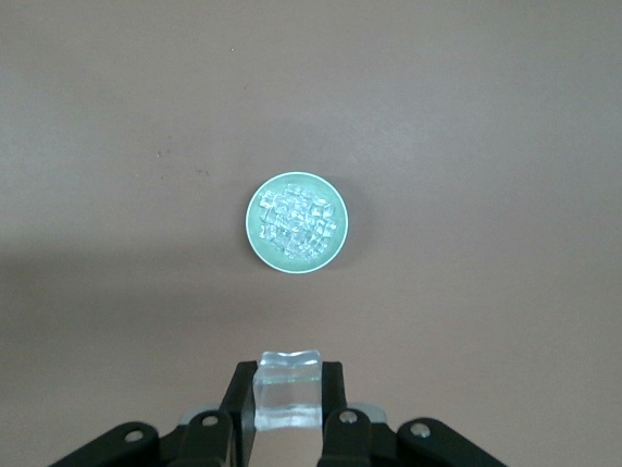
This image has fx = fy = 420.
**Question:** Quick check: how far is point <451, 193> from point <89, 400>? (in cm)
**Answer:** About 61.9 centimetres.

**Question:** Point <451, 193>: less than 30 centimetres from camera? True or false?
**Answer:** false

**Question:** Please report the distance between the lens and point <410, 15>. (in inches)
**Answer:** 22.4 inches.

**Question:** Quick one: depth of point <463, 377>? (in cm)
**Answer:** Point <463, 377> sits about 63.4 centimetres away.

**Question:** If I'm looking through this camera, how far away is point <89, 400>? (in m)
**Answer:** Approximately 0.635 metres.

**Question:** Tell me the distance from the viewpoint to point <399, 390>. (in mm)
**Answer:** 636 millimetres.

